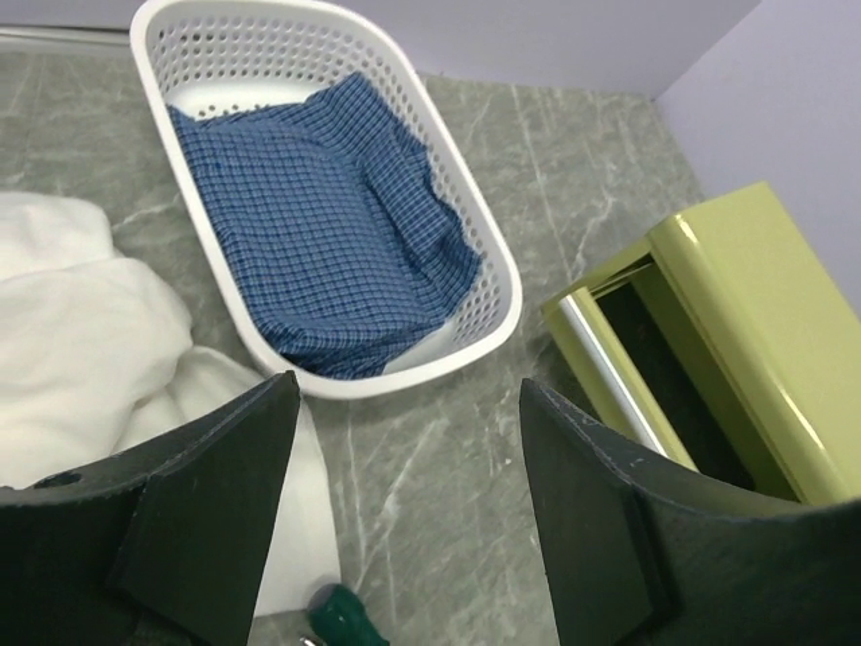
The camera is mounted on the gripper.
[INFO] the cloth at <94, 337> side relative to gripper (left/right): left
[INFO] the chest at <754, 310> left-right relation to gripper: right
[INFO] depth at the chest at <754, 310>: 41.6 cm
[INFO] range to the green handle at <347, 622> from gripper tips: 25.9 cm
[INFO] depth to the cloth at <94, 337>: 30.5 cm
